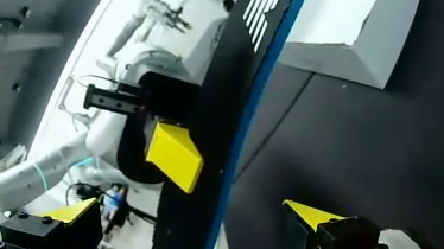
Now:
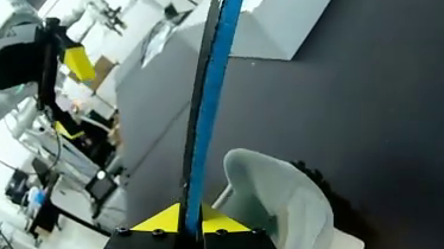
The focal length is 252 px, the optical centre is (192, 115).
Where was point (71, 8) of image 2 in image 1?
[131, 14]
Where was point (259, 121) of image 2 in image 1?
[359, 154]
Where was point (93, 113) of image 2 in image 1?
hidden
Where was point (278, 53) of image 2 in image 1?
[371, 80]
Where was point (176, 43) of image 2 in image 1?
hidden
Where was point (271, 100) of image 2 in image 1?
[369, 132]
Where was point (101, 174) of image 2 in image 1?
hidden
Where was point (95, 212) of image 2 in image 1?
hidden
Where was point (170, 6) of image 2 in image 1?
out of view
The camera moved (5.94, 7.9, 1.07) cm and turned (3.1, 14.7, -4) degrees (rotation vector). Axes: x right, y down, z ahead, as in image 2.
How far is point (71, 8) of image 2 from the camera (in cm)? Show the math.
Match in image 1: (131, 14)
Lens distortion: too large to triangulate
Depth by eye ≈ 138.8 cm
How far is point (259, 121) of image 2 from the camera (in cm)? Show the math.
Match in image 1: (359, 154)
Lens distortion: too large to triangulate
Depth by eye ≈ 33.6 cm
